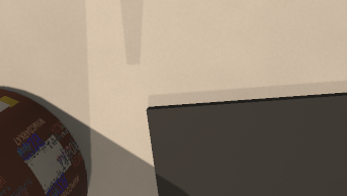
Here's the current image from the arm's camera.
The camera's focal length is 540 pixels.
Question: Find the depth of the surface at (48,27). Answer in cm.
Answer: About 18.5 cm.

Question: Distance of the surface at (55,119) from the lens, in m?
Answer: About 0.187 m.

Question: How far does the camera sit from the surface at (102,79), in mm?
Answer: About 187 mm.

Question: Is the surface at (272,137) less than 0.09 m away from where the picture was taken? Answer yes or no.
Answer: No.

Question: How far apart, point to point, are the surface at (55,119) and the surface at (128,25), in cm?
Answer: About 4.0 cm.

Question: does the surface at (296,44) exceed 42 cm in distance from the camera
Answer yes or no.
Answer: No.

